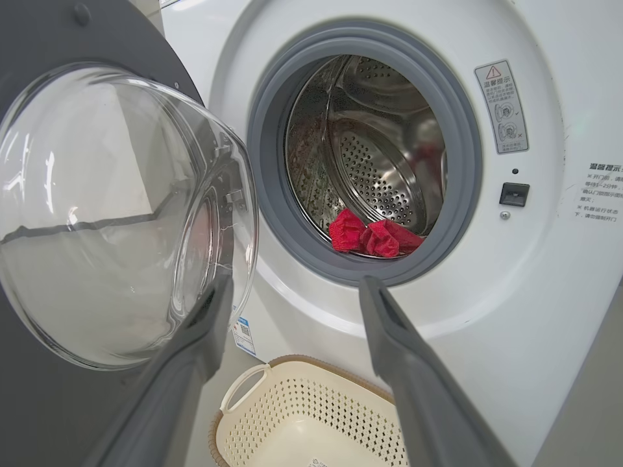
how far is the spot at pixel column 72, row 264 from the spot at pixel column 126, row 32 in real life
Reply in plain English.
Around 241 millimeters, point to point.

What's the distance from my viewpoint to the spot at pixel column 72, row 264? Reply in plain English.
I'd estimate 212 millimeters.

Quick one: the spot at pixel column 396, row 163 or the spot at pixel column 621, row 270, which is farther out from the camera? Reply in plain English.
The spot at pixel column 396, row 163 is the more distant one.

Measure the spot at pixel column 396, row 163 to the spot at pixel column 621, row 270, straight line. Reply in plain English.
532 millimeters

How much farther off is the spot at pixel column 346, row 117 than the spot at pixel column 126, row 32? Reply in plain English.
I'd say 492 millimeters.

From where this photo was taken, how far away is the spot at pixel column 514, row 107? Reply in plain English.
The depth is 304 millimeters.

